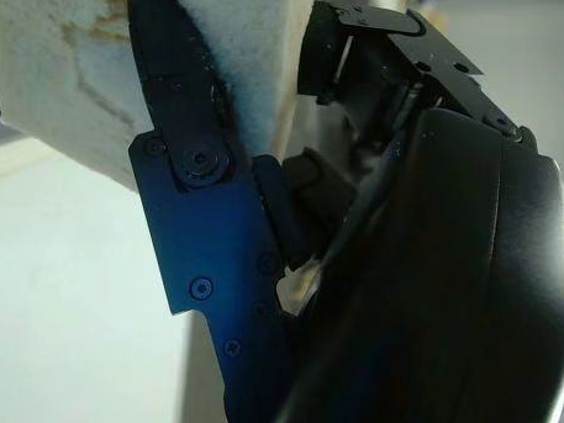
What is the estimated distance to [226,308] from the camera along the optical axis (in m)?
0.072

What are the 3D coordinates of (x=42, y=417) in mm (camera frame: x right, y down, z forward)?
(-270, 232, 444)

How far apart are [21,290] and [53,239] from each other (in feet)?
0.190

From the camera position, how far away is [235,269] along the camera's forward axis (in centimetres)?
7.3

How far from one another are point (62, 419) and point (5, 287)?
7.51 inches

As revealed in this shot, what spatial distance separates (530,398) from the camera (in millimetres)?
51

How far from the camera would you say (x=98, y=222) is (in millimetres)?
470

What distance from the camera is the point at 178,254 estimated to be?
7.3cm

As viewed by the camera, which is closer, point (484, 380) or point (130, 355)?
point (484, 380)

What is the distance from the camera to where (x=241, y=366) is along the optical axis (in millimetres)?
71

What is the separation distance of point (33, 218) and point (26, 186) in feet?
0.114

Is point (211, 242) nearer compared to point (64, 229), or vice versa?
point (211, 242)

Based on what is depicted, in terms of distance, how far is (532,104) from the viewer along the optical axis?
360.7 cm

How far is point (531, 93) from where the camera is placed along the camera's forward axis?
361.4 centimetres

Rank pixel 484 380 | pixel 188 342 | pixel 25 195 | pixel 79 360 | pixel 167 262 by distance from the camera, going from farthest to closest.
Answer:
pixel 188 342, pixel 79 360, pixel 25 195, pixel 167 262, pixel 484 380

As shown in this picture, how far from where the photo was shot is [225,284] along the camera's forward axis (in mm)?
73

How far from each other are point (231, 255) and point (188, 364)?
67.3 cm

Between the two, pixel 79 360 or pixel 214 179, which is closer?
pixel 214 179

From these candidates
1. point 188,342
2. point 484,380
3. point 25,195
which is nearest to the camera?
point 484,380

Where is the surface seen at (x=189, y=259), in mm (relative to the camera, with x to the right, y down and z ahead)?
(-18, 9, 73)

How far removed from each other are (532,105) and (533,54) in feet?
1.812

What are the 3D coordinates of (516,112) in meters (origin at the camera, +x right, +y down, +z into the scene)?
(2.443, -1.027, 3.653)
